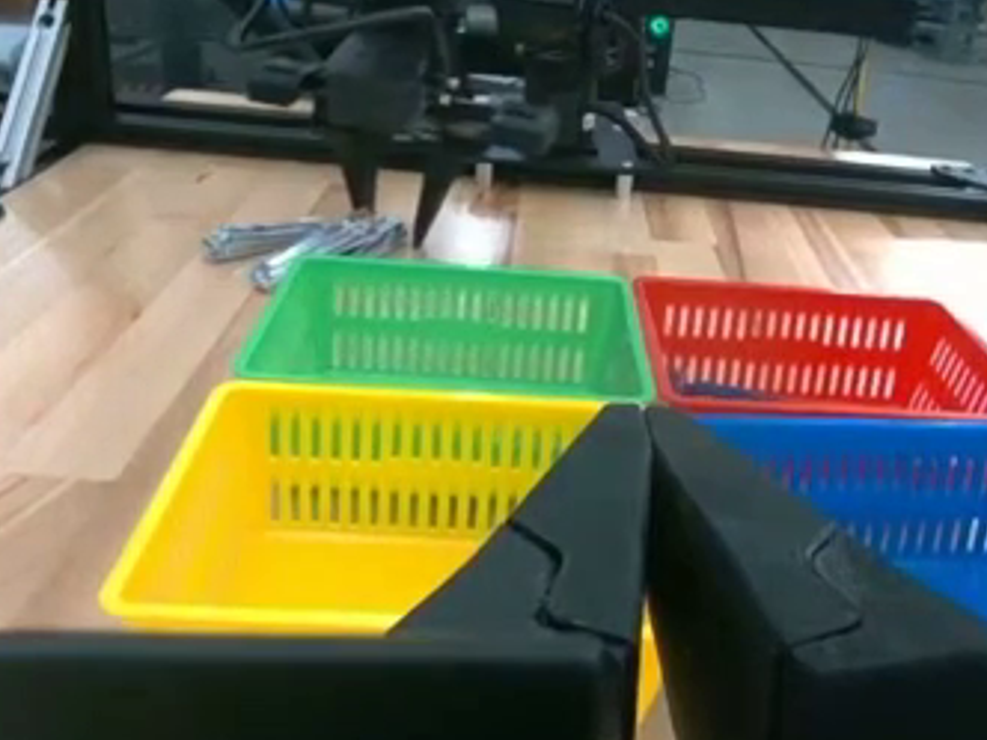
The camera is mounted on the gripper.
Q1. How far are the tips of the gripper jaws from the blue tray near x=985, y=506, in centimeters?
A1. 29.6cm

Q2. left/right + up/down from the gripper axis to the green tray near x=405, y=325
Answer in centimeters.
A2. 8.5cm left, then 12.1cm down

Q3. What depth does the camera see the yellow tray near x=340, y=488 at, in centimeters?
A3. 34.2cm

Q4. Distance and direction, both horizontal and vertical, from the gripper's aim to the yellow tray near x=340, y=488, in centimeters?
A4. 9.1cm left, then 13.4cm down

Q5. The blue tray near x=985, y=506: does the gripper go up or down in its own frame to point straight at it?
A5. down

